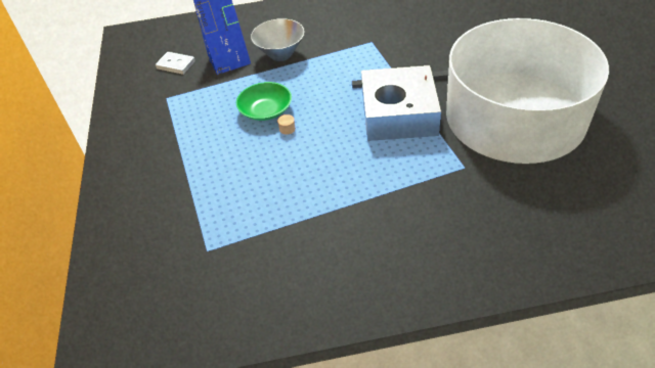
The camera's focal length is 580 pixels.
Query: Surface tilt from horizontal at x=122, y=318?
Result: 0 degrees.
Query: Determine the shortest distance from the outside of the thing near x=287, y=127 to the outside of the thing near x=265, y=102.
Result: 0.6 cm.
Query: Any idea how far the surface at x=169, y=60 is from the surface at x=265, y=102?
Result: 25.6 cm.
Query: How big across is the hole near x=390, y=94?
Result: 5.5 cm.
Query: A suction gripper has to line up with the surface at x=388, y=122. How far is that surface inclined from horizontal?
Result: 90 degrees.
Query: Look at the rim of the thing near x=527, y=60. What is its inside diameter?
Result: 23.7 cm.
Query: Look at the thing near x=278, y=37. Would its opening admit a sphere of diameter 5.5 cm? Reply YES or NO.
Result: YES.
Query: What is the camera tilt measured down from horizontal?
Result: 47 degrees.
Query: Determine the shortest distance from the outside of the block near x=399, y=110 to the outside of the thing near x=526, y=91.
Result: 1.9 cm.
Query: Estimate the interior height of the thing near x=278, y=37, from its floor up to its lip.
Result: 4.9 cm.
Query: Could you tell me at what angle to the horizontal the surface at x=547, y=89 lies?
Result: 0 degrees.
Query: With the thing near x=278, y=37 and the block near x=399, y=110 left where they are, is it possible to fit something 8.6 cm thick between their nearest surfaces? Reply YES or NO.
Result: YES.
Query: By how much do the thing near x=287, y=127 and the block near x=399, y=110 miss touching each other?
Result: 12.3 cm.
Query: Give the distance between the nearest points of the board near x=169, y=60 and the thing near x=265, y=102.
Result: 16.5 cm.
